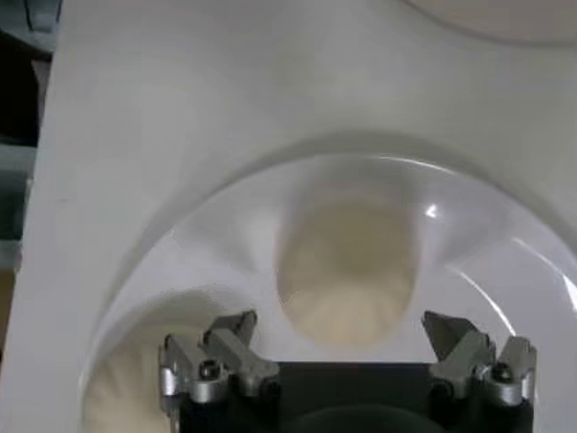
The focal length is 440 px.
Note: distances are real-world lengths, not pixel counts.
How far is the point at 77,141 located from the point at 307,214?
0.15m

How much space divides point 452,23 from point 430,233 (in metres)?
0.15

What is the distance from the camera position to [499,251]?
0.26 m

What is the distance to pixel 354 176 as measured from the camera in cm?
26.1

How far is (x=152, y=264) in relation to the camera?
0.836 feet

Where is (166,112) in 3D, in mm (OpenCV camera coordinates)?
(-78, -67, 292)

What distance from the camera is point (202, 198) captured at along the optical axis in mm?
284

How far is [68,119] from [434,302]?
25.9 cm

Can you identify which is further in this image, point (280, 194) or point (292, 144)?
point (292, 144)

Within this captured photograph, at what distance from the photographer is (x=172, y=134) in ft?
0.95

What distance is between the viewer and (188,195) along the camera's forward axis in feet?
0.93

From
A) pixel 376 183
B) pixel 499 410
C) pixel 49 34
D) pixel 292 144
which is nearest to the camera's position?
pixel 499 410

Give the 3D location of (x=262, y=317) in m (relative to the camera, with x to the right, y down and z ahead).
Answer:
(-0.015, 0.060, 0.268)

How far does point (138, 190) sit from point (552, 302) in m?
0.27

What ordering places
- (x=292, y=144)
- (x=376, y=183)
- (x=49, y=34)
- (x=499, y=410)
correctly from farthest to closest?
(x=49, y=34)
(x=292, y=144)
(x=376, y=183)
(x=499, y=410)

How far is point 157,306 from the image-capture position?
10.14 inches

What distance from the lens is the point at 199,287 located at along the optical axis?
26.3 cm

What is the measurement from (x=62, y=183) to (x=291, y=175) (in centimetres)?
14.6

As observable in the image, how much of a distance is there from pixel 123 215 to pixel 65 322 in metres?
0.07

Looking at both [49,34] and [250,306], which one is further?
[49,34]

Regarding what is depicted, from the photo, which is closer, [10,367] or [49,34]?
[10,367]

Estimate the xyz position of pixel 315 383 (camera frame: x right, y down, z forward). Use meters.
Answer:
(0.010, 0.058, 0.154)

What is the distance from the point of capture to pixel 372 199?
0.26m
